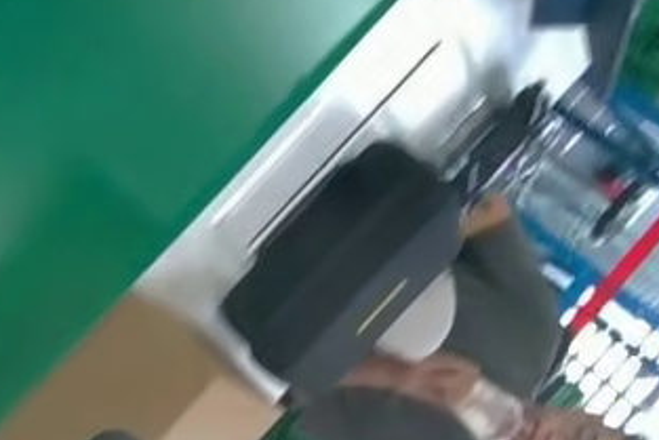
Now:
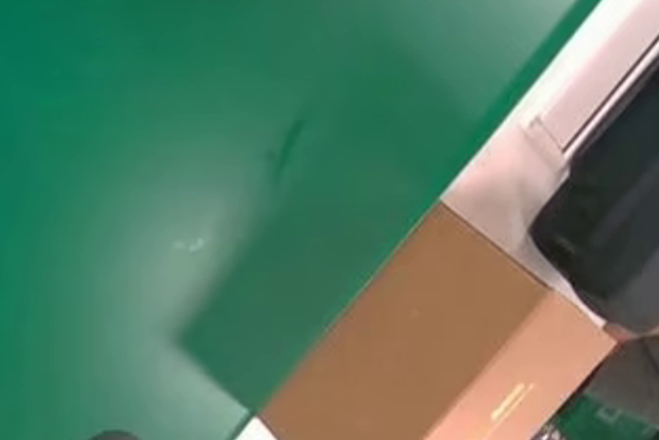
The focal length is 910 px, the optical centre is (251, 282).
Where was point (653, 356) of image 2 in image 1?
[346, 403]
